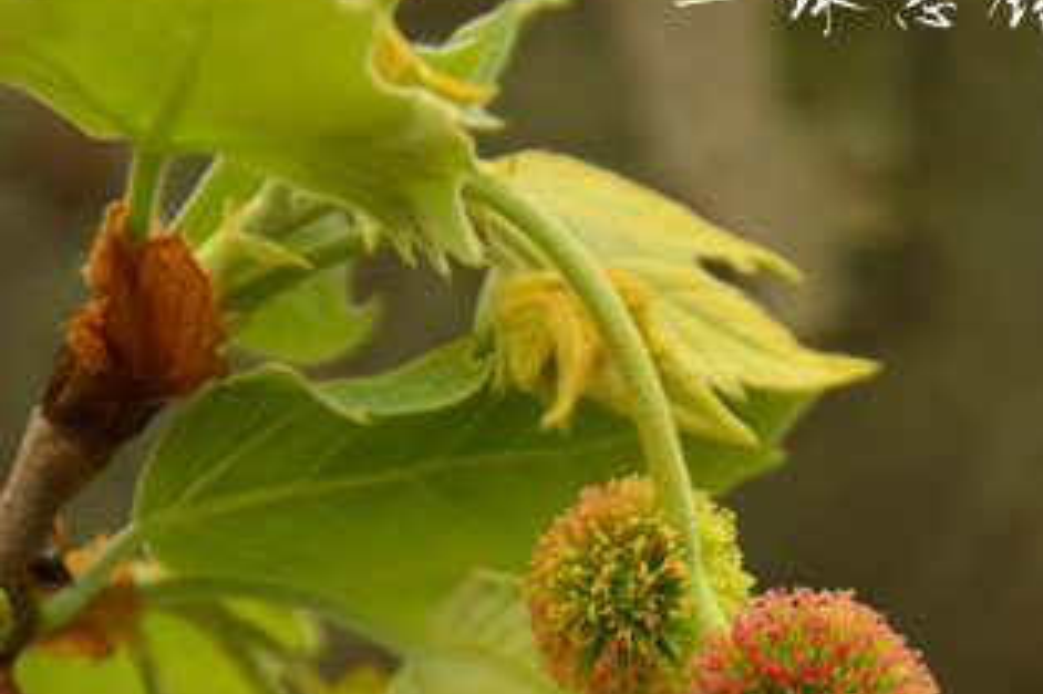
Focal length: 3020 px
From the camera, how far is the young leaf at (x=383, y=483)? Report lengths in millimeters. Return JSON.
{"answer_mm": 148}
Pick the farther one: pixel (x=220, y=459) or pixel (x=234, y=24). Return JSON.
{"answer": "pixel (x=220, y=459)"}
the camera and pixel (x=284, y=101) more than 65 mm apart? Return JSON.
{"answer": true}
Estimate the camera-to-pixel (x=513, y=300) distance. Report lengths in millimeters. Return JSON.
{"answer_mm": 139}
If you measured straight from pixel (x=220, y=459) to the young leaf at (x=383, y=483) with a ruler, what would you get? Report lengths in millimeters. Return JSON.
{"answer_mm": 8}
